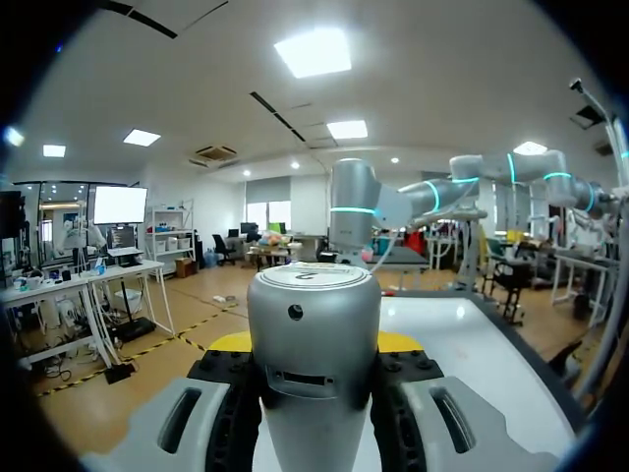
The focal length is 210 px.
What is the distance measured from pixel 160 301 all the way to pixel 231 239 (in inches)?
124.45

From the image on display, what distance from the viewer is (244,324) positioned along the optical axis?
200.7 cm

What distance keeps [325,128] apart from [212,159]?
104.59 inches

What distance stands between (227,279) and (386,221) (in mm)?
3881

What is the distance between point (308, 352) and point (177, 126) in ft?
11.57

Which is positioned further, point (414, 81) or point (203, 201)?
point (203, 201)

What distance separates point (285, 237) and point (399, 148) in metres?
2.82

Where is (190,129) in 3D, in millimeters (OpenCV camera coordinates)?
(-2022, -1784, 2437)

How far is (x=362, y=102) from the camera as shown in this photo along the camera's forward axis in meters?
2.21

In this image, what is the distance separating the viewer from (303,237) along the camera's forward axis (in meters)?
4.96

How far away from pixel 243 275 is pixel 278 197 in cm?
234.0

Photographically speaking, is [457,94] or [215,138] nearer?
[457,94]

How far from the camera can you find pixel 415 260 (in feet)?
5.48

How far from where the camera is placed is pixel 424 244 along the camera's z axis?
4.06 metres

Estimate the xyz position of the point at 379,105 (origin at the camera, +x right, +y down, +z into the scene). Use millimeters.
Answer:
(801, -1822, 2240)

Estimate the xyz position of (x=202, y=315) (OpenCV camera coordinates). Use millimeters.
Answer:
(-1390, 861, 2105)

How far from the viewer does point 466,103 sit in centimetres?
170.3

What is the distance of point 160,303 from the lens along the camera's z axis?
224.2 cm

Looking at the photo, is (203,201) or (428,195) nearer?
(428,195)

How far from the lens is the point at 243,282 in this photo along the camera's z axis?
3607 mm

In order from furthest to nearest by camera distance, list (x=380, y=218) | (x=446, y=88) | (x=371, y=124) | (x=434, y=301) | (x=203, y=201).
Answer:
(x=203, y=201) > (x=371, y=124) > (x=446, y=88) > (x=434, y=301) > (x=380, y=218)

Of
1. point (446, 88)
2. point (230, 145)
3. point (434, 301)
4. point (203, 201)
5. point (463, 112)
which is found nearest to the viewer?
point (434, 301)

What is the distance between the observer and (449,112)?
6.699 feet
